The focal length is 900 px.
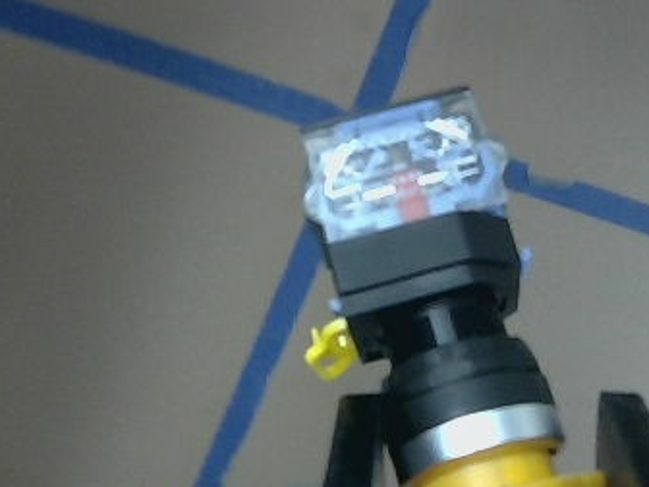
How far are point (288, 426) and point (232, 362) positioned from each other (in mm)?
32

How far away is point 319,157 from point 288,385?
0.154m

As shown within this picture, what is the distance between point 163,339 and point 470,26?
134 millimetres

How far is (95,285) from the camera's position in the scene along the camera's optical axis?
10.97 inches

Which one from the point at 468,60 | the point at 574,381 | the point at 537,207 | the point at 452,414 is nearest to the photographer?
the point at 452,414

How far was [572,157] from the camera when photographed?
0.905 ft

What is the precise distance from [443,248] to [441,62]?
0.401 ft

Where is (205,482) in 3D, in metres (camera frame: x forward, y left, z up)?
(0.315, 0.040, -0.081)

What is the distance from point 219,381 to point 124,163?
7.9 cm

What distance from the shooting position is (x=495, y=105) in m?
0.266

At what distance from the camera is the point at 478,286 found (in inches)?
5.90

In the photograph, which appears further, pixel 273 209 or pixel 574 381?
pixel 574 381

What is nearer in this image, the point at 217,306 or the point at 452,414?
the point at 452,414

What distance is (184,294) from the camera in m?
0.283

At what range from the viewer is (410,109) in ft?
0.531

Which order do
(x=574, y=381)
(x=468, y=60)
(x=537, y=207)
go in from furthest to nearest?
(x=574, y=381) → (x=537, y=207) → (x=468, y=60)

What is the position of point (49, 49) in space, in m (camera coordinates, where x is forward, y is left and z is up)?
(0.248, 0.072, 0.051)

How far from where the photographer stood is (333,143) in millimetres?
161

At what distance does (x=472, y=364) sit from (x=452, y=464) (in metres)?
0.016

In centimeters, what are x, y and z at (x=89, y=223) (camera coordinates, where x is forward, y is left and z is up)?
(27.0, 6.7, 0.6)

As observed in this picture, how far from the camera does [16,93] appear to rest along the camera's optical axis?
252mm

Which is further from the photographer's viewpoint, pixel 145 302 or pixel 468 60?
pixel 145 302

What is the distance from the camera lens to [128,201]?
268 millimetres
